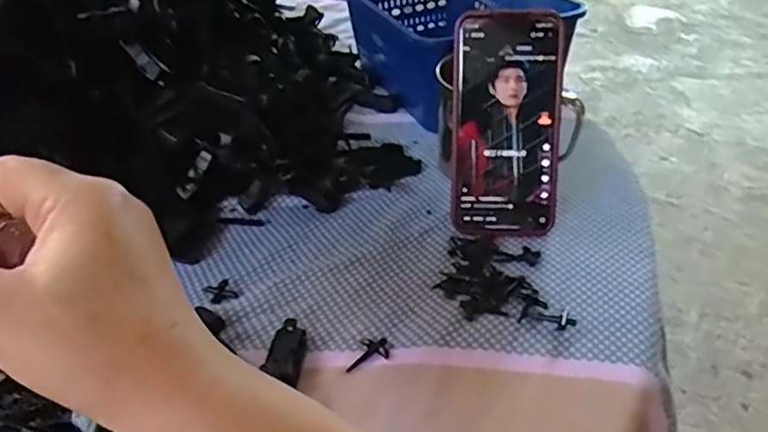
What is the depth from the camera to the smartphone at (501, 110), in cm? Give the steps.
Edges: (510, 10), (503, 235)
Physical span across the line of sight: about 16.3 cm
Span in pixels = sqrt((510 - 503)^2 + (235 - 10)^2) = 225 px
Focal length: about 620 px
Depth = focal length * physical span / span in pixels = 620 * 16.3 / 225 = 44.9 cm
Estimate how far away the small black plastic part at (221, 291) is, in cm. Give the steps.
Edges: (210, 302), (237, 291)
Physical span across the line of sight: about 2.0 cm
Span in pixels = sqrt((237 - 210)^2 + (302 - 291)^2) = 29 px
Depth = focal length * physical span / span in pixels = 620 * 2.0 / 29 = 42.8 cm
